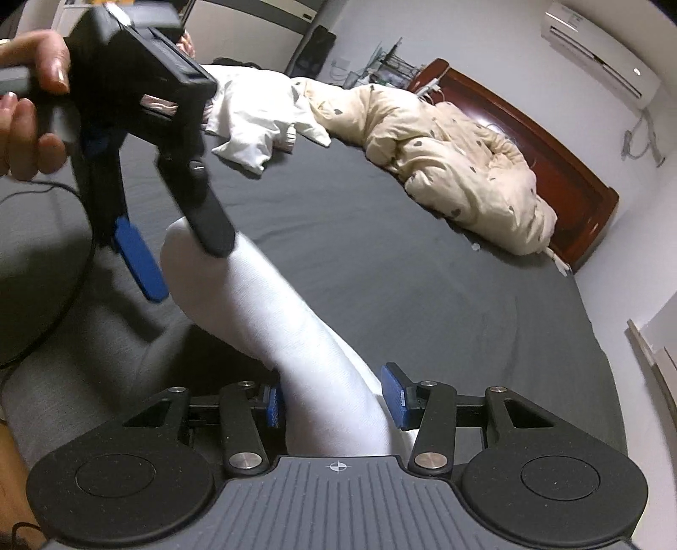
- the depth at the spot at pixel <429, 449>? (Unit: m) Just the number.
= 0.062
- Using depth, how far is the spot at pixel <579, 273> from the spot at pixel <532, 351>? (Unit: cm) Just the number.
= 145.8
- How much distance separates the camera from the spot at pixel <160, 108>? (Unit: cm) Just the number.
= 9.8
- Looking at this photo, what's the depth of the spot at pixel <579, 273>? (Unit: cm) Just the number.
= 144.1
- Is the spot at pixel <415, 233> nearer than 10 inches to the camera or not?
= No.
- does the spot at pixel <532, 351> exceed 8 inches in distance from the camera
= Yes.
